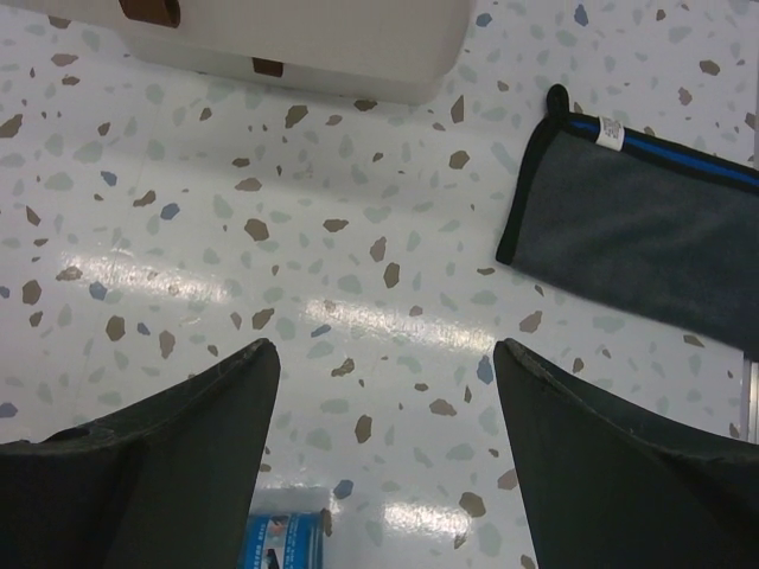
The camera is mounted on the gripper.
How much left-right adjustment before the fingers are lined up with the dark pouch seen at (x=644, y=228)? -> 0.21 m right.
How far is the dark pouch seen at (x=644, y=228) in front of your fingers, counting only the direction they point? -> 0.20 m.
